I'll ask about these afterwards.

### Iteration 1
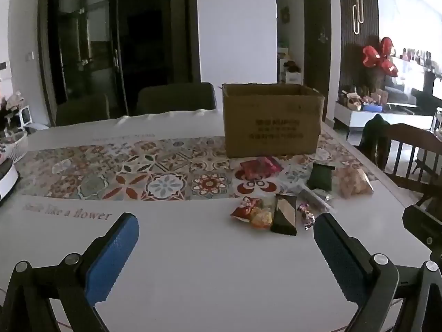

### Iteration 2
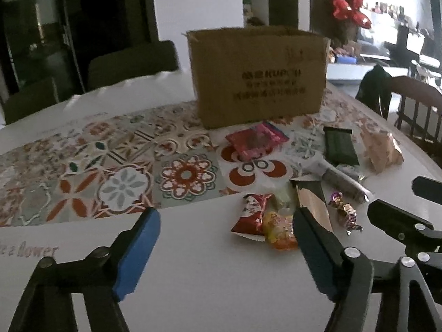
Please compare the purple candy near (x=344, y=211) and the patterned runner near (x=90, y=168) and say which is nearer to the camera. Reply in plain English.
That's the purple candy.

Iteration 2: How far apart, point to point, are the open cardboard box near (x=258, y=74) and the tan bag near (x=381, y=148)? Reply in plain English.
Approximately 0.216 meters.

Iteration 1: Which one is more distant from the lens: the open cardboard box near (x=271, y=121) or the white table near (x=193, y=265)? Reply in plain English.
That's the open cardboard box.

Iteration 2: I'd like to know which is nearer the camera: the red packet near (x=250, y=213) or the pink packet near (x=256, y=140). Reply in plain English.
The red packet.

